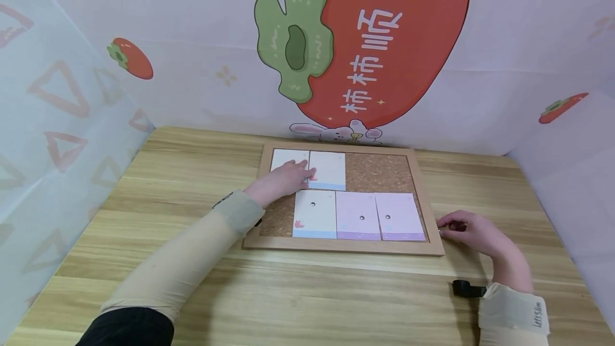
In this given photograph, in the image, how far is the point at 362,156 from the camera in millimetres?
588

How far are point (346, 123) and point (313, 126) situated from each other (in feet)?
0.26

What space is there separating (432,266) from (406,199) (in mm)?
155

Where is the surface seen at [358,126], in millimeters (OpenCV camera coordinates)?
(109, -125, 544)

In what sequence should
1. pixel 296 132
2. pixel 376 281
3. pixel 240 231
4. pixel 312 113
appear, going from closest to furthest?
pixel 240 231 < pixel 376 281 < pixel 312 113 < pixel 296 132

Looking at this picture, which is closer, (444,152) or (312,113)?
(312,113)

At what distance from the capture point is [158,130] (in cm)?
61.4

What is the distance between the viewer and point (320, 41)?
381 mm

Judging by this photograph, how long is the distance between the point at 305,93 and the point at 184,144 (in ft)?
1.17

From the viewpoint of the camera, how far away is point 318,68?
0.42m

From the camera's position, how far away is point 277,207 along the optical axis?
0.49 meters

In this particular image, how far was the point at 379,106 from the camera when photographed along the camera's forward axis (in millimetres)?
489

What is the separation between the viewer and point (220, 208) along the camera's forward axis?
1.149ft

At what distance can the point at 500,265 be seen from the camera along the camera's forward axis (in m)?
0.38

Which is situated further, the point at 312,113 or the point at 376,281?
the point at 312,113

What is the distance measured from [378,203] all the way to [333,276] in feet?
0.64

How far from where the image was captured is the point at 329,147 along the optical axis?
60.7 centimetres

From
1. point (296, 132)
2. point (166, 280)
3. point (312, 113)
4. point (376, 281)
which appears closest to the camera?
point (166, 280)

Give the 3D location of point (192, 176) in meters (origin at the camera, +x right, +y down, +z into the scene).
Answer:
(-0.285, 0.010, 0.536)

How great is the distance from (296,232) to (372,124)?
32.6 centimetres

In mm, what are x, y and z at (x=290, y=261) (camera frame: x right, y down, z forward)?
(-43, 189, 434)

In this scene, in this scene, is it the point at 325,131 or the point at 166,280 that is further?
the point at 325,131

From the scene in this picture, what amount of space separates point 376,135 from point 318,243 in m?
0.32
